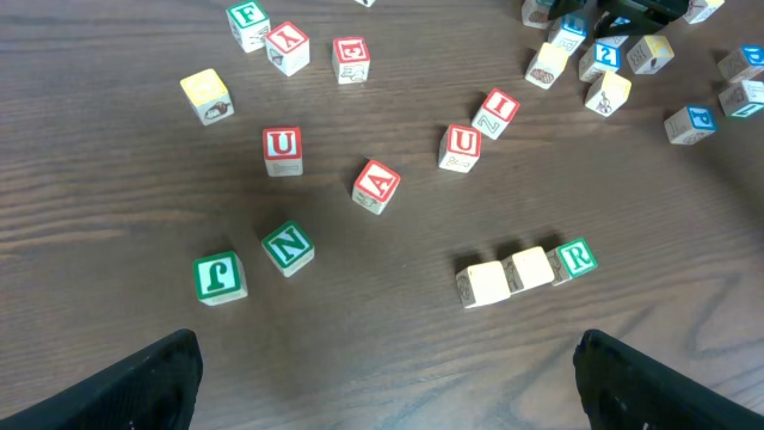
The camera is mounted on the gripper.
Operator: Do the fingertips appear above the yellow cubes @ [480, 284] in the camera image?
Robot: No.
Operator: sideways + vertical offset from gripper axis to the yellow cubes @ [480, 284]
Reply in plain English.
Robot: The gripper should go 2.9 inches right and 4.3 inches down.
